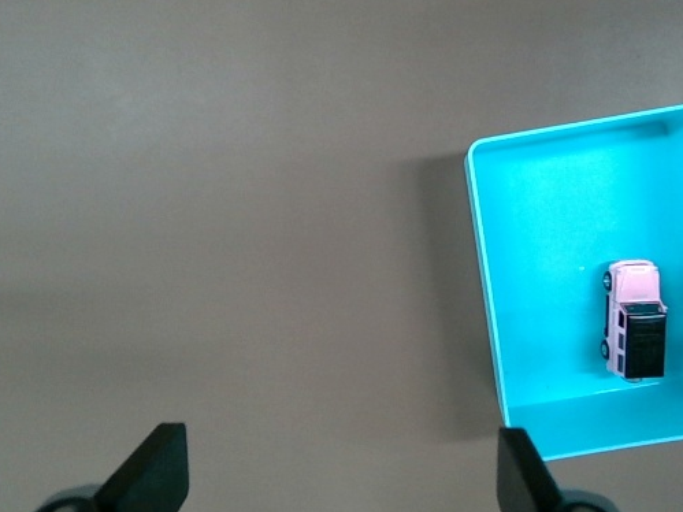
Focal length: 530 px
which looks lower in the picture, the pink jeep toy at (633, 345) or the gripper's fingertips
The gripper's fingertips are lower in the picture.
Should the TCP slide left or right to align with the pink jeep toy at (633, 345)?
The pink jeep toy at (633, 345)? right.
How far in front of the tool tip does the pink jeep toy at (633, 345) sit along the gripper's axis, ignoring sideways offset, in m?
0.349 m or so.
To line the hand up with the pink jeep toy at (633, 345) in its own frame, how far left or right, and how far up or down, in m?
It's 0.263 m to the right and 0.081 m down in the gripper's frame.
